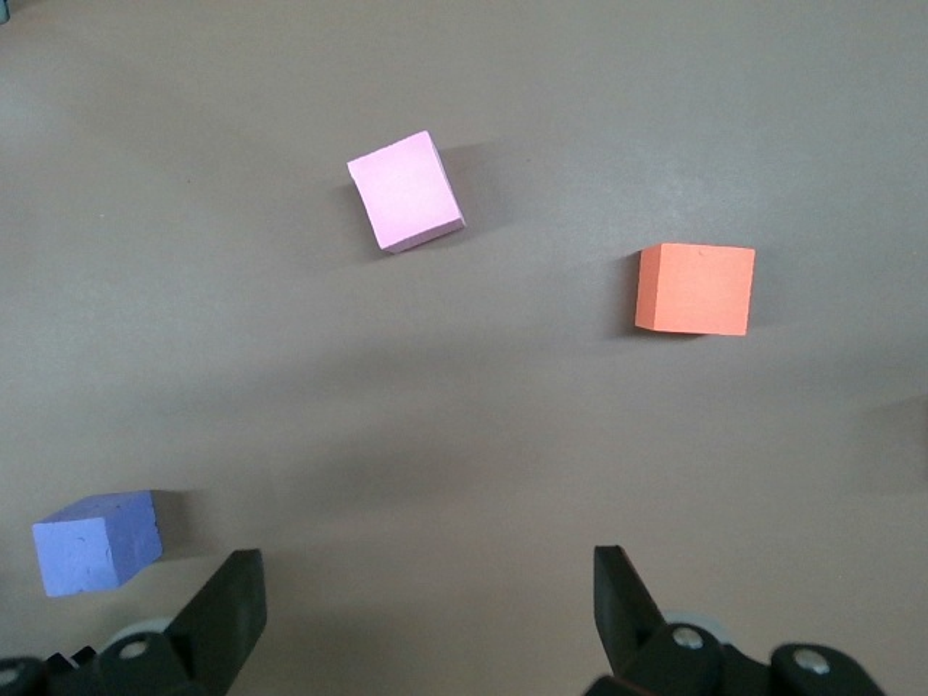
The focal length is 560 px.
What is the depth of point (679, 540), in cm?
45.2
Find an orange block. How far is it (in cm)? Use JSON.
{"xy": [693, 286], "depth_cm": 37.5}
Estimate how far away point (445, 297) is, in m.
0.444
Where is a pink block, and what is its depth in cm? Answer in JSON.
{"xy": [400, 180], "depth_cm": 37.8}
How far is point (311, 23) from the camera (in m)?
0.429
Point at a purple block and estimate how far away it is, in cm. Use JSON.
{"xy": [102, 540], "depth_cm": 42.0}
